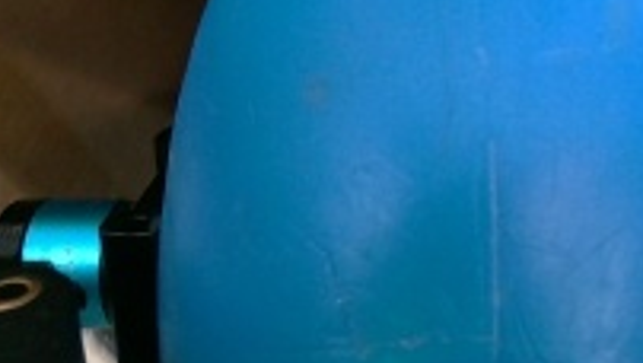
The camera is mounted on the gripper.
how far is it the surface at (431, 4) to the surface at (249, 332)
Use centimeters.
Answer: 3.7 centimeters.
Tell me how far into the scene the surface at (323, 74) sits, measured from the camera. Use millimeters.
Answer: 68 millimeters.
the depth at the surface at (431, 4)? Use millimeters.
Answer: 68 millimeters.
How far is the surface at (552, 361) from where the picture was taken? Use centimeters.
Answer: 6.3 centimeters.
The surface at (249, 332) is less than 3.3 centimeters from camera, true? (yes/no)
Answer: No.
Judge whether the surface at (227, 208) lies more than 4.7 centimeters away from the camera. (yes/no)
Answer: Yes.
